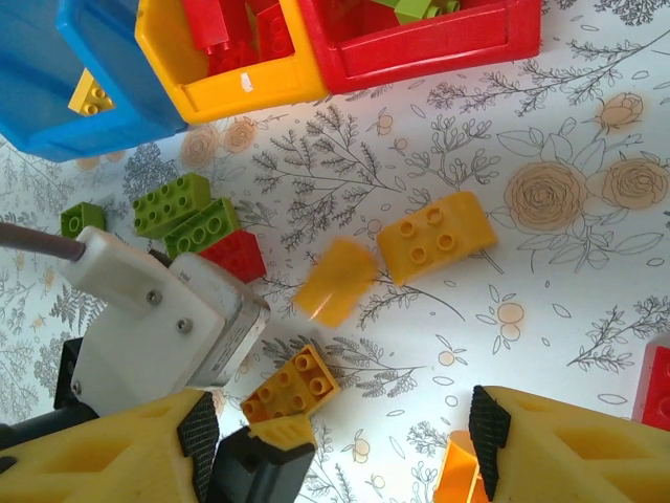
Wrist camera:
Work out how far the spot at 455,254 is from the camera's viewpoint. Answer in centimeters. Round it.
22 centimeters

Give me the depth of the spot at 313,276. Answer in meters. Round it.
0.25 meters

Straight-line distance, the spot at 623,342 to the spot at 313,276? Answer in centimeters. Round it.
16 centimeters

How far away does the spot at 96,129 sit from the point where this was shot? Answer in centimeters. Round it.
31 centimeters

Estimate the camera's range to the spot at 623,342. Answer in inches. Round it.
8 inches

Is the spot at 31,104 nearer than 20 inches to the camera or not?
Yes

